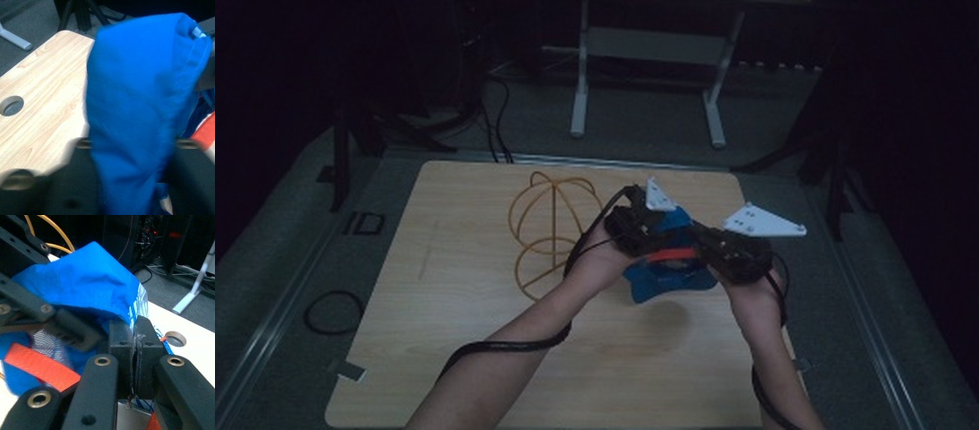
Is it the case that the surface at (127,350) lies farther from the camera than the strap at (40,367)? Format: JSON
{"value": false}

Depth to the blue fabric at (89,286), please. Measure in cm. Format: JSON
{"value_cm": 10.3}

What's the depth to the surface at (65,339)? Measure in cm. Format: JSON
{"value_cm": 12.4}

